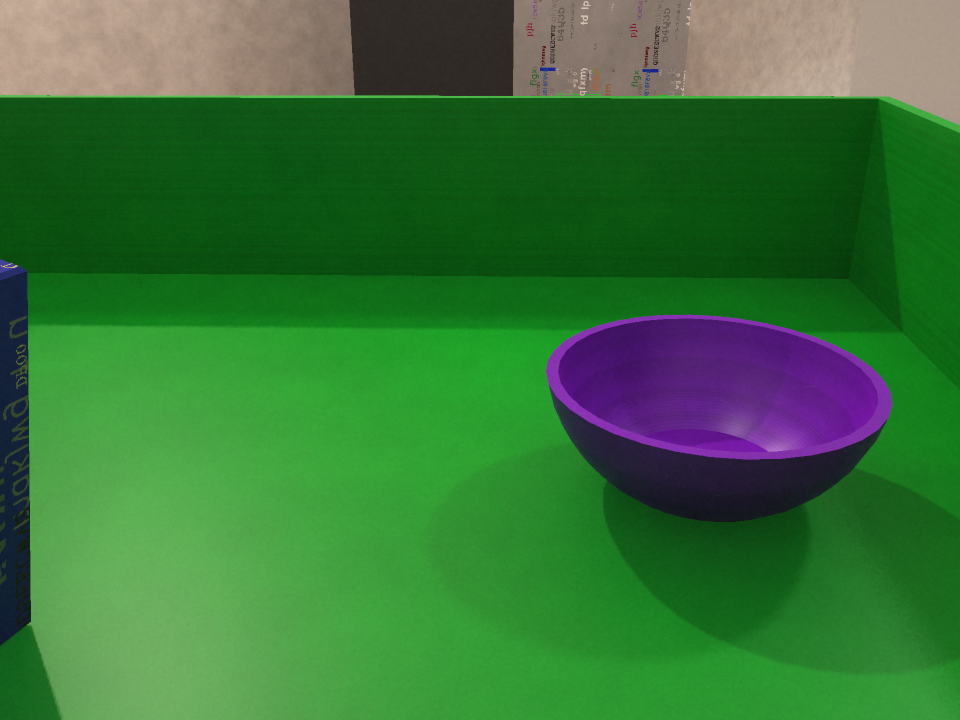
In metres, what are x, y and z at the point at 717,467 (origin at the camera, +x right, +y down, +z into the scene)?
(0.049, 0.022, 0.192)

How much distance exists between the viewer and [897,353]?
312mm

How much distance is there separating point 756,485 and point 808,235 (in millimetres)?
209

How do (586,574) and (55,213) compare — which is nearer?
(586,574)

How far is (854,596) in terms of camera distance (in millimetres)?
196

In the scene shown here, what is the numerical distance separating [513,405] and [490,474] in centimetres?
4.0

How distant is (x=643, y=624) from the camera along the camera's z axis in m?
0.189

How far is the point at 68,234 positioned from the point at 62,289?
1.04 inches

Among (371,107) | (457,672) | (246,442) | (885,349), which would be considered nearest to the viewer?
(457,672)

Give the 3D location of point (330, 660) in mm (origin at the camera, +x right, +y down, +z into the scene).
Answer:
(-29, 58, 179)

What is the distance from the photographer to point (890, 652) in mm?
181

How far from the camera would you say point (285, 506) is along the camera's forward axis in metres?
0.229

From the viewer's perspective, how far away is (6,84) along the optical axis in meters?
2.852

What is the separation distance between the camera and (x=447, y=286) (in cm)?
37.5

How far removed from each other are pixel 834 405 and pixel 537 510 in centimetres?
8.1

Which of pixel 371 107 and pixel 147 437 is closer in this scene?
pixel 147 437

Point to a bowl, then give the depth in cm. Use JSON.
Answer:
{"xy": [716, 409], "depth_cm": 25.8}

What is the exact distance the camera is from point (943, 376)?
296 millimetres
